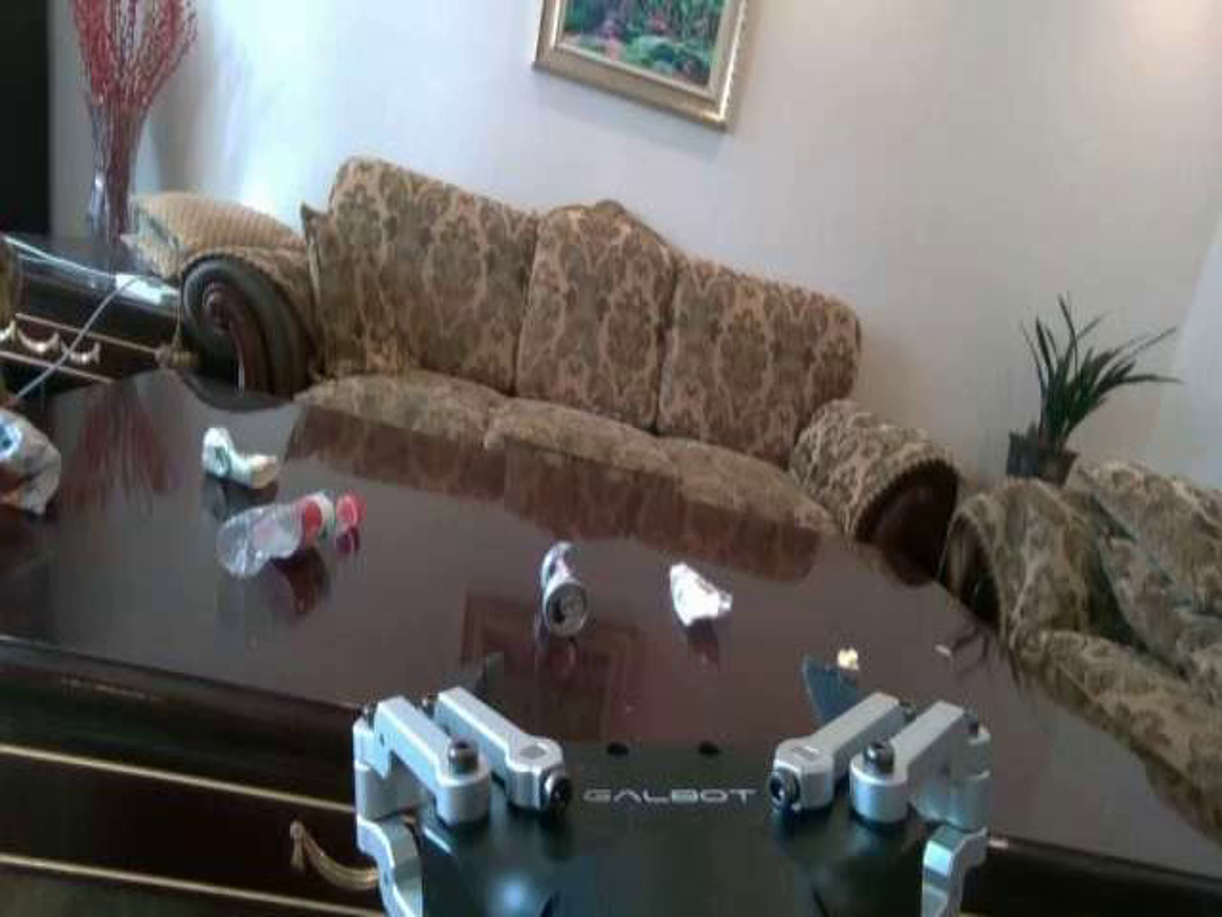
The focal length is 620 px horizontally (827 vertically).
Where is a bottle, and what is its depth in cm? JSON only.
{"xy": [277, 530], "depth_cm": 71.1}
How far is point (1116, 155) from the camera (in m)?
2.644
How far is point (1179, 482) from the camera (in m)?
1.540
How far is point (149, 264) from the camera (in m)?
2.071
